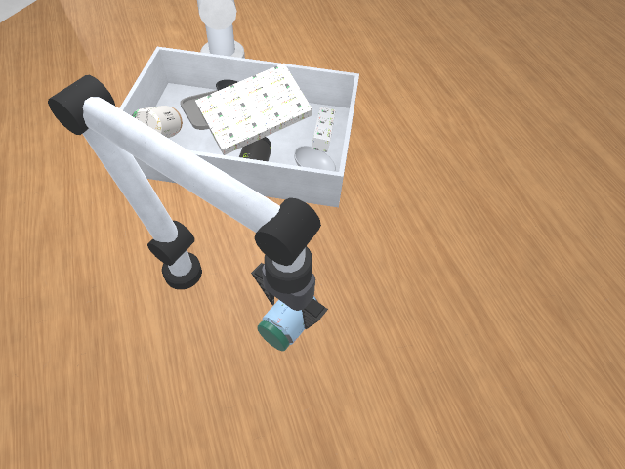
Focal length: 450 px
[INFO] sensor-to-box at (254, 108) distance: 116 centimetres
[INFO] sensor-to-surface at (210, 55) distance: 131 centimetres
[INFO] sensor-to-jar at (160, 119) distance: 112 centimetres
[INFO] sensor-to-surface at (603, 147) distance: 134 centimetres
[INFO] sensor-to-bowl at (312, 158) distance: 122 centimetres
[INFO] sensor-to-surface at (279, 79) distance: 119 centimetres
